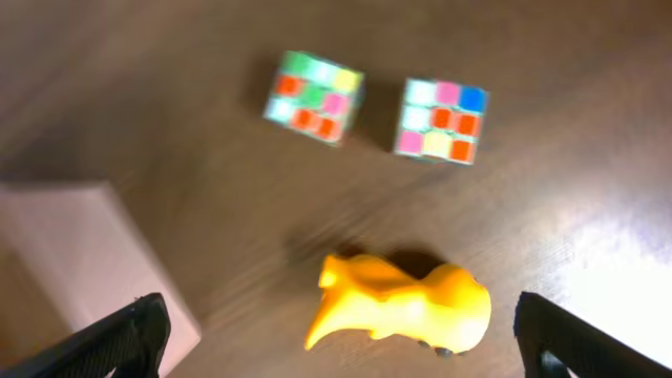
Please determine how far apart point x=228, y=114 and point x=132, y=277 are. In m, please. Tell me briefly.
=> Around 0.174 m.
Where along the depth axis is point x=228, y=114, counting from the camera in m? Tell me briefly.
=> About 0.324 m.
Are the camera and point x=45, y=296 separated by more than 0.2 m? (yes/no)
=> yes
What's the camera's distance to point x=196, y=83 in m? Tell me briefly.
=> Somewhere near 0.326 m.
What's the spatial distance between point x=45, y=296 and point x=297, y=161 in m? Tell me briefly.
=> About 0.303 m.
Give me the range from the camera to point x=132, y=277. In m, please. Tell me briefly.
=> I'd estimate 0.310 m.
